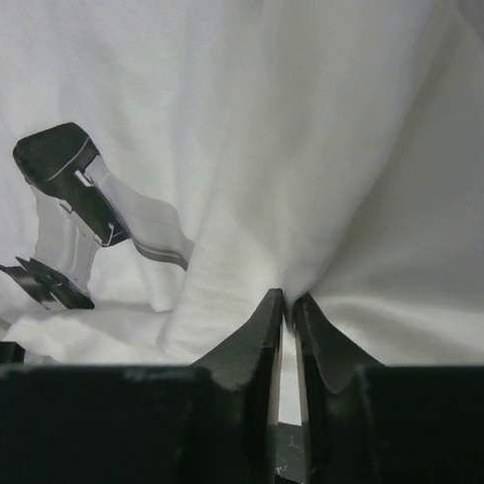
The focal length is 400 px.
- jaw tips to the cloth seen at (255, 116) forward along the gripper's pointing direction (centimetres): 2.1
